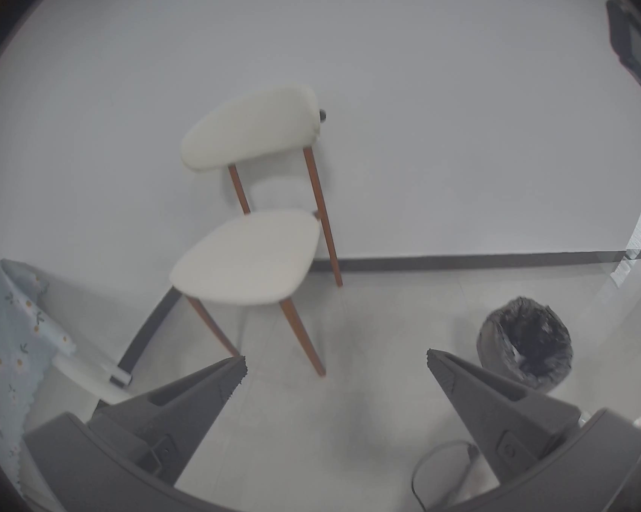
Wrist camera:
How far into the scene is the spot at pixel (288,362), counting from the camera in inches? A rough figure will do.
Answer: 25 in
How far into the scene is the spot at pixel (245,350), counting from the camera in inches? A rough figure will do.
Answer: 28 in
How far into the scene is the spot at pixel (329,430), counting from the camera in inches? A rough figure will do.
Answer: 17 in
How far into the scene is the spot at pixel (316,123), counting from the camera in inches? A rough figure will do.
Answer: 16 in
